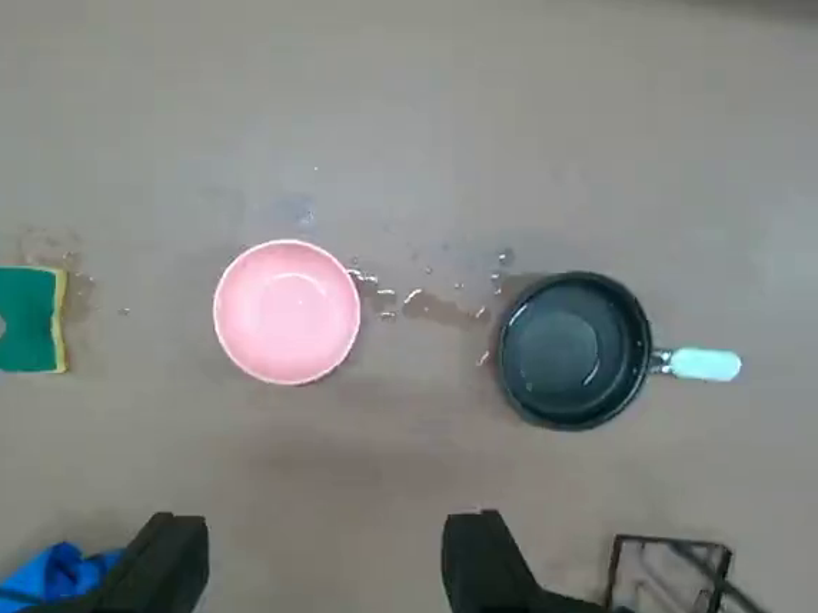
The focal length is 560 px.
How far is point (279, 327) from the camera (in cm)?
56.0
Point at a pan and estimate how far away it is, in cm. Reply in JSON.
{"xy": [574, 349], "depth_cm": 58.4}
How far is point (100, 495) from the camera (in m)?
0.583
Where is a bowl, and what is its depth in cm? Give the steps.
Position in the image: (288, 312)
Edges: (213, 312), (361, 312)
Size in the image = 361 - 213 = 148 px
Physical size ≈ 13.8 cm
Distance from the camera = focal length · physical size / size in the image = 560 · 13.8 / 148 = 52.2 cm
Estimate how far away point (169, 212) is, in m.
0.549
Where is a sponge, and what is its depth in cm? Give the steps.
Position in the image: (27, 319)
Edges: (25, 266), (25, 372)
Size in the image = 372 - 266 = 106 px
Physical size ≈ 10.2 cm
Distance from the camera = focal length · physical size / size in the image = 560 · 10.2 / 106 = 53.9 cm
